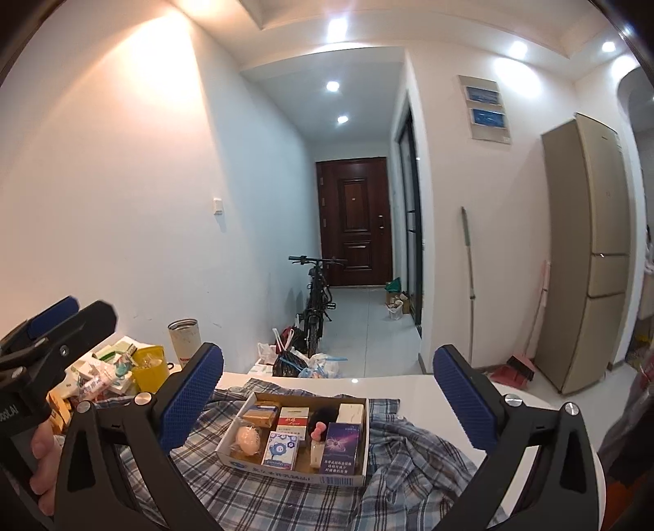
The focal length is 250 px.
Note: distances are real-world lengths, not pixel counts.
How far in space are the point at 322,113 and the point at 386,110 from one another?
2.472ft

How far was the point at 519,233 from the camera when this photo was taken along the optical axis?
4.189 feet

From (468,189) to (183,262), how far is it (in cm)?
164.6

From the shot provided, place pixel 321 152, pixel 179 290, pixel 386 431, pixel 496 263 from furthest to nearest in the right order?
pixel 321 152
pixel 496 263
pixel 179 290
pixel 386 431

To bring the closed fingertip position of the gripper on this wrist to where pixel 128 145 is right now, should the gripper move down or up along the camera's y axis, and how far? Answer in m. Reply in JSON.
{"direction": "up", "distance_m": 0.540}

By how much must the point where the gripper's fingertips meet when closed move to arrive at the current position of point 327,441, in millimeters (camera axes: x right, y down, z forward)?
(1, 226, 198)

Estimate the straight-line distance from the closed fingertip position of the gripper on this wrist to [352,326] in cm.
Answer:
266.6

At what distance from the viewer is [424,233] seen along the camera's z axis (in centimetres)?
162.5

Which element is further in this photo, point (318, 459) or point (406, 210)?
point (406, 210)

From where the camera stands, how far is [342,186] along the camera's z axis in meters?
4.053

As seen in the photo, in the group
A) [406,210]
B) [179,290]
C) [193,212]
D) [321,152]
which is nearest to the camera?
[179,290]

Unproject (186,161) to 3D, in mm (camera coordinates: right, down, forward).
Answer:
(-707, -560, 1038)

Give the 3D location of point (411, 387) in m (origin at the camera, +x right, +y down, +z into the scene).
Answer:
(0.200, 0.269, 0.520)

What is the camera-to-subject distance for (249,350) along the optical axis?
169.6 cm

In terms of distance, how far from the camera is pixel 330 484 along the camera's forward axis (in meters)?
0.277

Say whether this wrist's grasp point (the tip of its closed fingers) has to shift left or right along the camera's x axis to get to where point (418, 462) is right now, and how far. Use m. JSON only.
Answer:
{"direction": "right", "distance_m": 0.141}

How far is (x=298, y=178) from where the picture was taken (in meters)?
3.032

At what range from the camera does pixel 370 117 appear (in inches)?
105.43

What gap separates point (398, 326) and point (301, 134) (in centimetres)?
288.4

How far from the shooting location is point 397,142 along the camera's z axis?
113.13 inches

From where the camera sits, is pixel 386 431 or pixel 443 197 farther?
pixel 443 197

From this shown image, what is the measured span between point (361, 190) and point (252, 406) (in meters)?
4.007

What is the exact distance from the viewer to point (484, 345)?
1.429 m

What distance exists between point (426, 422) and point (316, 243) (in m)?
3.725

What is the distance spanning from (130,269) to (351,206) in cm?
371.0

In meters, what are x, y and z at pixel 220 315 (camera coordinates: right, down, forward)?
(-0.624, 0.254, 1.386)
